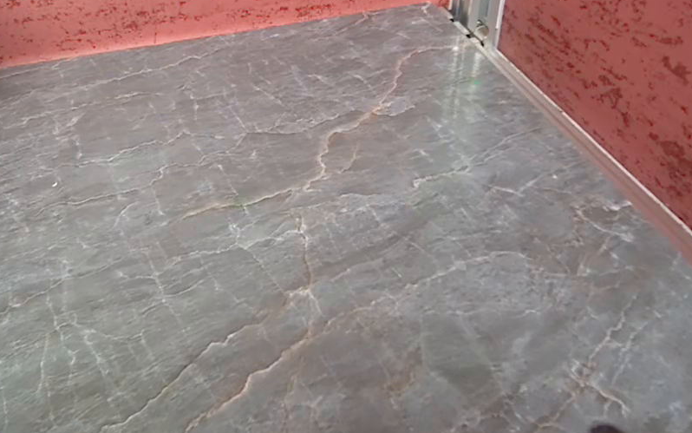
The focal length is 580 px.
Query: Can you tell me whether the point at x=8, y=354 or the point at x=421, y=136 is closer to the camera? Return JSON.
Result: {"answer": "point at x=8, y=354"}
Query: Camera distance of the point at x=395, y=390 (m)? Return JSON.
Result: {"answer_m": 0.240}
Query: Which is more close to camera, the point at x=400, y=166 or the point at x=303, y=268? Return JSON.
Result: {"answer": "point at x=303, y=268"}
Query: How far back from the lens is the point at x=512, y=324 (m)? Return JSON.
Result: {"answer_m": 0.263}
Query: How far do you reckon the point at x=400, y=166 is from the point at x=479, y=308 (m)? Return JSON.
Result: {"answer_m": 0.095}
Query: What is the depth value of the point at x=479, y=308 (m)? Return JSON.
Result: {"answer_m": 0.267}
Query: Calculate the distance from the point at x=303, y=268 to the point at x=8, y=354. Use m. Return JSON.
Result: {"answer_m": 0.132}
